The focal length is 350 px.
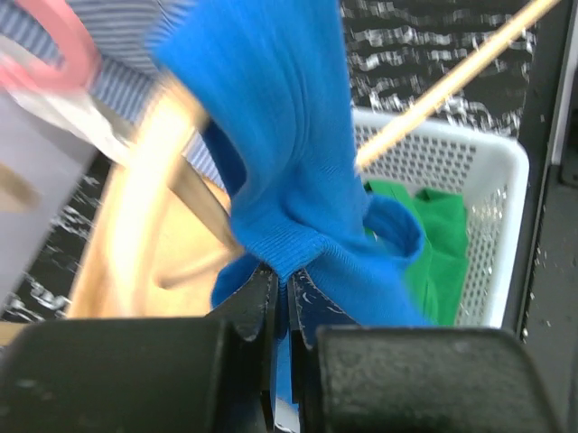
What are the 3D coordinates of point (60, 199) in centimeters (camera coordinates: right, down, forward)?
(-42.3, -3.7, 64.1)

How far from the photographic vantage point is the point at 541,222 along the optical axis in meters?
0.432

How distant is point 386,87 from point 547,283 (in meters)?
0.359

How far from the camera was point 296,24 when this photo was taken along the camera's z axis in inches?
3.31

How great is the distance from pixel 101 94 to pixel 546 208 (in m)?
0.579

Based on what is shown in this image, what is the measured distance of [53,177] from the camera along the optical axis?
0.620 m

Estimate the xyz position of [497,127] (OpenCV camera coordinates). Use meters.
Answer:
(0.291, -0.130, 0.491)

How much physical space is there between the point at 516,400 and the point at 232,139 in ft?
0.259

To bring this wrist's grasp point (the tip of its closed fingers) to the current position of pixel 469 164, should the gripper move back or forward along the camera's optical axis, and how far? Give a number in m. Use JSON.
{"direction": "forward", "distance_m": 0.260}

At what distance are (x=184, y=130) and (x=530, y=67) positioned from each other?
611 millimetres

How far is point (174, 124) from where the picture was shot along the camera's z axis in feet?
0.284

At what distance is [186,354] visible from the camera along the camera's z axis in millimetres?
37

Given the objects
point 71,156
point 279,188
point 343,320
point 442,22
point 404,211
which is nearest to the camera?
point 343,320

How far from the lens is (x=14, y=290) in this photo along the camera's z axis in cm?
60.3

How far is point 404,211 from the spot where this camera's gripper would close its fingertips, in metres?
0.188

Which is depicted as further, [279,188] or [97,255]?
[97,255]

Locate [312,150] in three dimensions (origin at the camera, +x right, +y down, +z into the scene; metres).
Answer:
(0.007, -0.023, 0.116)

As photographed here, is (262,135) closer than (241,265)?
Yes

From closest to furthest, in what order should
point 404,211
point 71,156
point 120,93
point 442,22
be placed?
point 404,211 → point 120,93 → point 442,22 → point 71,156

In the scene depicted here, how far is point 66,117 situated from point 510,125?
62.1 cm

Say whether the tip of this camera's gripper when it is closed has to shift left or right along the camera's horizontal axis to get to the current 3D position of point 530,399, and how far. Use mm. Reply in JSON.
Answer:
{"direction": "right", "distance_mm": 22}

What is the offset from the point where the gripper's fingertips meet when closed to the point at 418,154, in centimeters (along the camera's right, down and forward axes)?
(16.0, -10.0, 28.3)

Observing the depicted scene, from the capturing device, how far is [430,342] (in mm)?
33

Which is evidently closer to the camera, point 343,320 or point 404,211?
point 343,320

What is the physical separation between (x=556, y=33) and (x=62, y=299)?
88.0 centimetres

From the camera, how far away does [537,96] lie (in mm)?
500

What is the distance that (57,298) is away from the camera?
57.4cm
